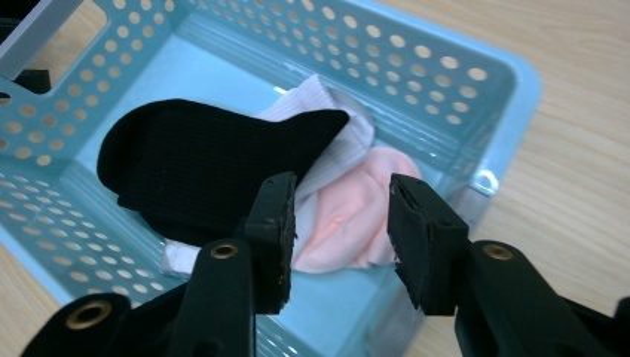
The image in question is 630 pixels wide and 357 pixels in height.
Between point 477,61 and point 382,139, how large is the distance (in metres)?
0.086

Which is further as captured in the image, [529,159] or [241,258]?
[529,159]

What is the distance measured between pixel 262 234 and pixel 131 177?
0.190 metres

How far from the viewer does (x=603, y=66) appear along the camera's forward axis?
21.9 centimetres

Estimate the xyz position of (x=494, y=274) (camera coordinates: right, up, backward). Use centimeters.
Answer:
(3.4, -1.8, -6.1)

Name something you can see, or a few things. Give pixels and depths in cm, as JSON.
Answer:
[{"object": "pink sock", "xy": [349, 216], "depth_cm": 20.5}, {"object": "black sock", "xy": [193, 164], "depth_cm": 21.4}]

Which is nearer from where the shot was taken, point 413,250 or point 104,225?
point 413,250

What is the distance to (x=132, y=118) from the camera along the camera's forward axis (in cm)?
22.5

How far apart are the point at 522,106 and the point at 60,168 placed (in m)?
0.327

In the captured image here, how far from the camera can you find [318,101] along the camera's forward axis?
0.703 ft

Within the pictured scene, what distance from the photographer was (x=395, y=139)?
0.227m

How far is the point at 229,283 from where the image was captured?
6.0cm

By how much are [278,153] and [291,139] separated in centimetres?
1.2

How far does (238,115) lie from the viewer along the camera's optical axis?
0.720ft

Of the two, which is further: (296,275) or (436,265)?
(296,275)

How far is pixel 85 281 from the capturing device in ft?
0.548

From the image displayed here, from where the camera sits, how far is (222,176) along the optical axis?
204 mm

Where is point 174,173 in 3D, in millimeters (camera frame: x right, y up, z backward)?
(-94, 3, -216)
